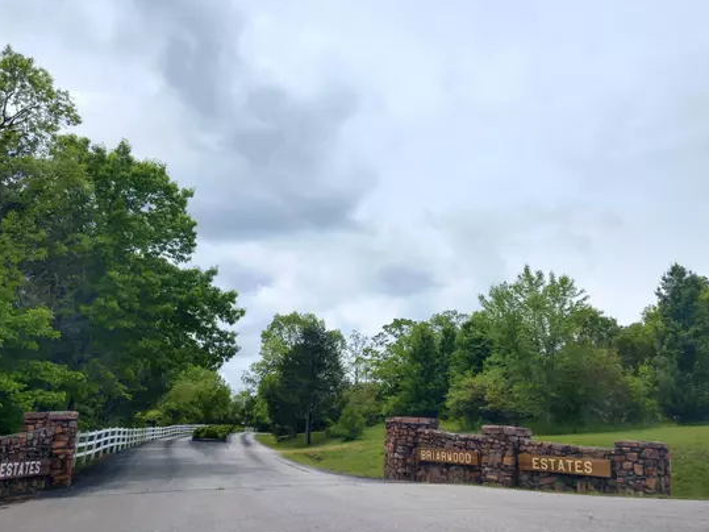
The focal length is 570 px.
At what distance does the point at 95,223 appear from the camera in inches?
817

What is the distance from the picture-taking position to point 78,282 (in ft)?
64.9

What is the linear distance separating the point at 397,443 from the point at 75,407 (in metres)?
15.7

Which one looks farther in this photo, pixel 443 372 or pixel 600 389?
pixel 443 372

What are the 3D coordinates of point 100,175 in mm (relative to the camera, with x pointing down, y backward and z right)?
(-3458, -21778, -9749)

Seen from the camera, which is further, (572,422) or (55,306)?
(572,422)

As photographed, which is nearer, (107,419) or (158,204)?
(158,204)

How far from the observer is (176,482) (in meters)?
14.3

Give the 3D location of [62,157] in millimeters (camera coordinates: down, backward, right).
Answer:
(-3533, -18453, -9512)

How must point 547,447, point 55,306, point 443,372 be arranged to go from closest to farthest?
point 547,447, point 55,306, point 443,372

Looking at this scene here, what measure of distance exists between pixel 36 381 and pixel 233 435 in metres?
41.9

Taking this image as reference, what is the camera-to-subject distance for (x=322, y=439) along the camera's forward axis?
4525 centimetres

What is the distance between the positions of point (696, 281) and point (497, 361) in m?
15.2

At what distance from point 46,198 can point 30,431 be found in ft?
28.4

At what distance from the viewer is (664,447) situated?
13745 mm

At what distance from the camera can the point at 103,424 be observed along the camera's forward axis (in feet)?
123

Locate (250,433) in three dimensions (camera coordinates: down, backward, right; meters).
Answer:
(18.83, -63.89, -11.66)

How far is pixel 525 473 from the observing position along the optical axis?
14825 mm

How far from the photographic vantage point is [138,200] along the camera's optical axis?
2253 centimetres

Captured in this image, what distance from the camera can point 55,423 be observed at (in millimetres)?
13279

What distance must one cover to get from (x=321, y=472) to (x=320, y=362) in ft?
93.1

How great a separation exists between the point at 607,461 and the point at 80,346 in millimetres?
17425

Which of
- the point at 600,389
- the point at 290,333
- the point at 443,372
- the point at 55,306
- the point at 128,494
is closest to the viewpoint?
the point at 128,494
